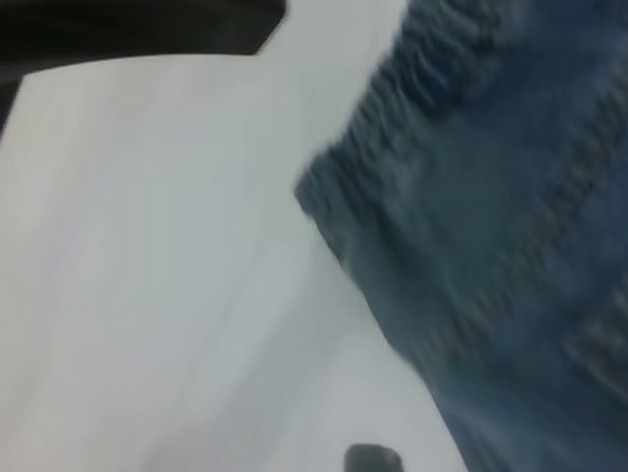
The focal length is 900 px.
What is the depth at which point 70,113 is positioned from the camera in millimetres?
694

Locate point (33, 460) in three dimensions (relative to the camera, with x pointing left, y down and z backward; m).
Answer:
(0.193, 0.155, -0.618)

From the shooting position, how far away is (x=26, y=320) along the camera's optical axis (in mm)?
676

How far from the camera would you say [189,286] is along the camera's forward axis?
0.52 metres

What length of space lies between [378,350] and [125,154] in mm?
289

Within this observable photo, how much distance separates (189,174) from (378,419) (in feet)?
0.73

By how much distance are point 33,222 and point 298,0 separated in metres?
0.32

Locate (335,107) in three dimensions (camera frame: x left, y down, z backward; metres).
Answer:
(-0.011, -0.064, -0.458)

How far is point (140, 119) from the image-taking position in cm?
60.8

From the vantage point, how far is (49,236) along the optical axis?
67.6cm

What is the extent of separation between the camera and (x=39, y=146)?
2.384ft

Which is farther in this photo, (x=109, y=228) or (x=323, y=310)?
(x=109, y=228)

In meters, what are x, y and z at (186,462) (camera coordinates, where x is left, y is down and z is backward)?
(0.068, 0.122, -0.483)

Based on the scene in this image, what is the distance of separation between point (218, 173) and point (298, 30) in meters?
0.09

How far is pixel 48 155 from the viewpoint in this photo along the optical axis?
2.329 ft

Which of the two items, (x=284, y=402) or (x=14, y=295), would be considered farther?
(x=14, y=295)

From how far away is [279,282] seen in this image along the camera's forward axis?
1.500 ft

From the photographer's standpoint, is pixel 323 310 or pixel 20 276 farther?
pixel 20 276

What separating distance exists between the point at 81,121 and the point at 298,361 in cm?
33.0

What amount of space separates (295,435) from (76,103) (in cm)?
37.4

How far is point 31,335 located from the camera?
0.66 metres
